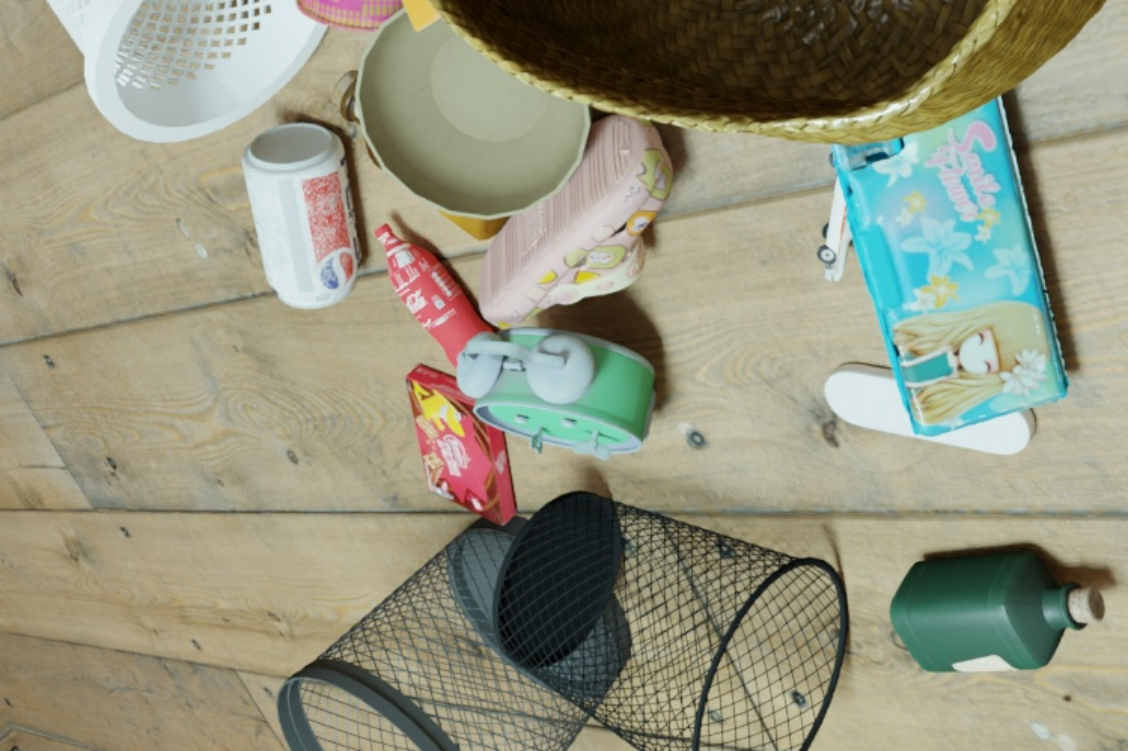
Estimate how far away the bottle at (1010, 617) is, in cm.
88.1
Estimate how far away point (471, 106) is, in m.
0.863
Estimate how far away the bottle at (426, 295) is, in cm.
108.7
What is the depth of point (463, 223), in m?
0.949
